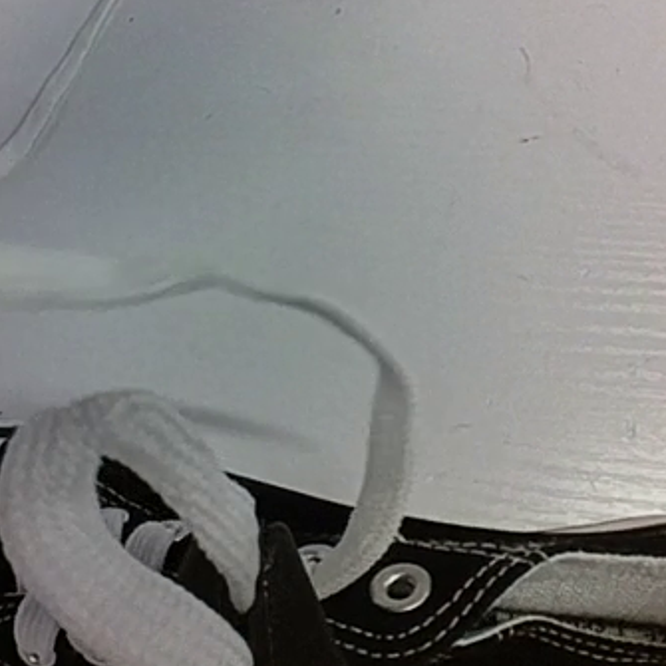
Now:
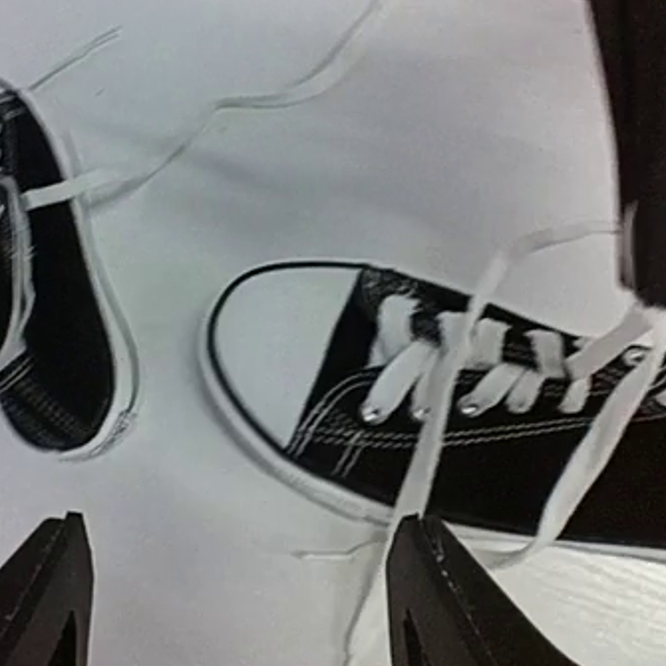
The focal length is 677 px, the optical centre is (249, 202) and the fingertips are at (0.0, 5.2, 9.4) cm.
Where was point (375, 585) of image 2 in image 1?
out of view
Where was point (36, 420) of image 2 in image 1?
out of view
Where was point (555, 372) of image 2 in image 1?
[251, 597]
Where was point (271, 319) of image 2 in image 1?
out of view
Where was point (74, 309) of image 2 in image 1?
out of view
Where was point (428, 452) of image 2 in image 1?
out of view
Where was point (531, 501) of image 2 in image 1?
out of view
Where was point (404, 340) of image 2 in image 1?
[36, 562]
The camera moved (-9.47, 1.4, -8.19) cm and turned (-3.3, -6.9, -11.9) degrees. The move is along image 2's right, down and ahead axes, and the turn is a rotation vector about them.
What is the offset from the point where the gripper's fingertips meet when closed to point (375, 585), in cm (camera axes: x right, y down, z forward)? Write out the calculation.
Match in image 1: out of view, so can't triangulate
Depth ≈ 21.9 cm
Right of the camera ≈ 4.6 cm
Down from the camera ≈ 14.1 cm
Offset = (right, down, depth) - fingertips = (4.6, 14.1, 21.9) - (0.0, 5.2, 9.4) = (4.6, 8.9, 12.5) cm
Between the fingers? no
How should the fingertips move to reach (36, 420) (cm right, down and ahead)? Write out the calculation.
Match in image 1: out of view, so can't triangulate
Depth ≈ 23.4 cm
Right of the camera ≈ -7.9 cm
Down from the camera ≈ 8.1 cm
Offset = (right, down, depth) - fingertips = (-7.9, 8.1, 23.4) - (0.0, 5.2, 9.4) = (-7.9, 2.9, 14.0) cm
Between the fingers? no
